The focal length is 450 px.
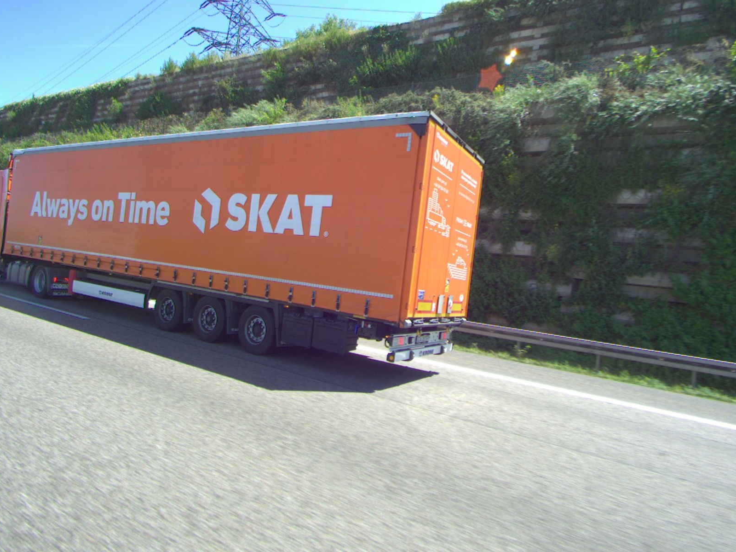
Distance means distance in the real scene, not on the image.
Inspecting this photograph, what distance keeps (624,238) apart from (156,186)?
1337 centimetres

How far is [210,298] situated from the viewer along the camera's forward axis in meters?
8.97

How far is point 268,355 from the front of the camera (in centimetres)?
821

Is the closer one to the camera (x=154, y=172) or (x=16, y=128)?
(x=154, y=172)

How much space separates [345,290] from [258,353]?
2.42 meters

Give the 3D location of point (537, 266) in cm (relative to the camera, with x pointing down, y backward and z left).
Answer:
(-31, -1531, -574)

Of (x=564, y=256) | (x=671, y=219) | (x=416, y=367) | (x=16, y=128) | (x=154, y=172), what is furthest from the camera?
(x=16, y=128)

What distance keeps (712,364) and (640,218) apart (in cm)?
629

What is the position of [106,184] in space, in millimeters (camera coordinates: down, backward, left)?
(-2095, -10992, 6257)

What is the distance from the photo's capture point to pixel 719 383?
11.2 m

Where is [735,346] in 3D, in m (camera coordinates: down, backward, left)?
(1.79, -11.89, -9.73)

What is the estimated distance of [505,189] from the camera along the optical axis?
7420 mm

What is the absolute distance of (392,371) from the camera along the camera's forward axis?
8275 millimetres

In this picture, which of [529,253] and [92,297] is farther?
[529,253]

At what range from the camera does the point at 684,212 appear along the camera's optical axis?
43.6 feet

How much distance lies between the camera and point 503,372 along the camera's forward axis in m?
9.55

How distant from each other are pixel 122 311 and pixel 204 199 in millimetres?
5093

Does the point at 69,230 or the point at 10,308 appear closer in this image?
the point at 10,308

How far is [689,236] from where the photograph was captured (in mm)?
13132

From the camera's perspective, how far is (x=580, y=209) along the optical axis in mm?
14758

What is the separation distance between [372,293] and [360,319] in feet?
2.35

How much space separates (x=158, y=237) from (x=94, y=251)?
254cm

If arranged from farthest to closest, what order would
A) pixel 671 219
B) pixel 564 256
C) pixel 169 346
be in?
pixel 564 256
pixel 671 219
pixel 169 346
